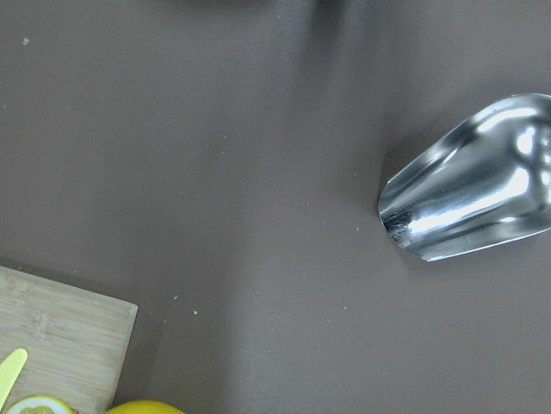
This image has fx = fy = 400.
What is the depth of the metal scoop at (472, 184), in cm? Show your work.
True size ≈ 9.3 cm
Edges: (457, 127), (489, 247)
Apparent size = √((489 − 457)² + (247 − 127)²) = 124 px
Distance = focal length × true size / apparent size = 400 × 9.3 / 124 = 30.0 cm
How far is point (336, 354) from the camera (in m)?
0.32
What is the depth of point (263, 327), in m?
0.31
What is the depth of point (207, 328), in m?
0.31
